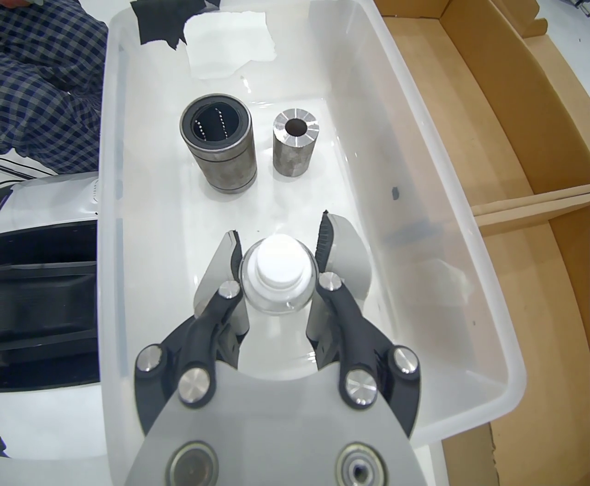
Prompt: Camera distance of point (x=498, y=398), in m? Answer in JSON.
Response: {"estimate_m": 0.095}

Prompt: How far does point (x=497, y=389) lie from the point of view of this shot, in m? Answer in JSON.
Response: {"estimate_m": 0.099}

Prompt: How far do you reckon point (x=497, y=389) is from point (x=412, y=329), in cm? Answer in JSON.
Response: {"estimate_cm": 7.0}

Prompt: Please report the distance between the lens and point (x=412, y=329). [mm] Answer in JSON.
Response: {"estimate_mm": 169}

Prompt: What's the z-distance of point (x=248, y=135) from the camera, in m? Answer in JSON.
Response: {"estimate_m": 0.156}

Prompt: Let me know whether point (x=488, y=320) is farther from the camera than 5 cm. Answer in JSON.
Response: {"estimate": true}

